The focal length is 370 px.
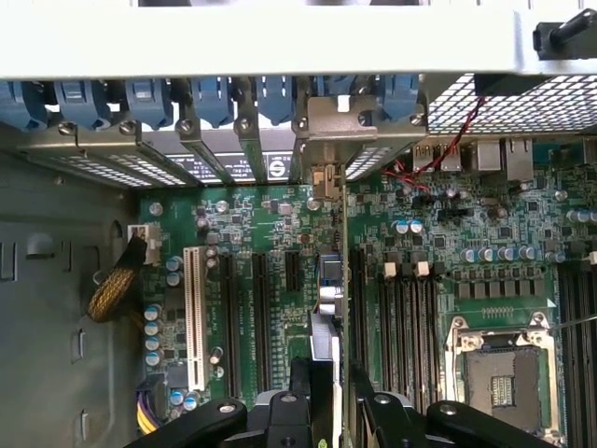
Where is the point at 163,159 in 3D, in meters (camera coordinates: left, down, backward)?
(0.057, -0.030, -0.156)

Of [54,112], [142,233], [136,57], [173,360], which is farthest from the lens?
[173,360]

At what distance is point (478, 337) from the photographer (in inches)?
9.45

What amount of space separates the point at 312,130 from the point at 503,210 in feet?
0.557

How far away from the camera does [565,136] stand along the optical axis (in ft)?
0.729

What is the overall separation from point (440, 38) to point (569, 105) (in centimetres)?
11.7

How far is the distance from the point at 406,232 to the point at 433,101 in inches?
4.30

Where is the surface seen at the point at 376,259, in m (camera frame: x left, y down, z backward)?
(-0.051, 0.020, -0.240)

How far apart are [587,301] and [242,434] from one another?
26.2 centimetres

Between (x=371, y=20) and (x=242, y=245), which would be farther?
(x=242, y=245)

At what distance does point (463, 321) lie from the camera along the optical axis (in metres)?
0.242

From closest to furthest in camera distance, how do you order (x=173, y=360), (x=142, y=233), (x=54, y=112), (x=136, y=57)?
(x=136, y=57) < (x=54, y=112) < (x=142, y=233) < (x=173, y=360)

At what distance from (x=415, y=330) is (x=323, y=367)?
139mm

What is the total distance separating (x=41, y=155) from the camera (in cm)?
13.1

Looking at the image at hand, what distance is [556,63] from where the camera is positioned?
0.093m

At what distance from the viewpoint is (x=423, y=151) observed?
0.745 feet

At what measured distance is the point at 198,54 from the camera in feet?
0.281

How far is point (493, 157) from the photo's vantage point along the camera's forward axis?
217 mm

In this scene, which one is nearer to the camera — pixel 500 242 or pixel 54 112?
pixel 54 112

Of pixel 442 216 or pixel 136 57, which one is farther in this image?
pixel 442 216

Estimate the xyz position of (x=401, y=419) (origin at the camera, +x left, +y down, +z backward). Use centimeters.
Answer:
(-2.4, 4.5, -8.6)

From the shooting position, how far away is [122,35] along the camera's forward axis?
0.084m

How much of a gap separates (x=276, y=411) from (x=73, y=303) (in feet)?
0.417
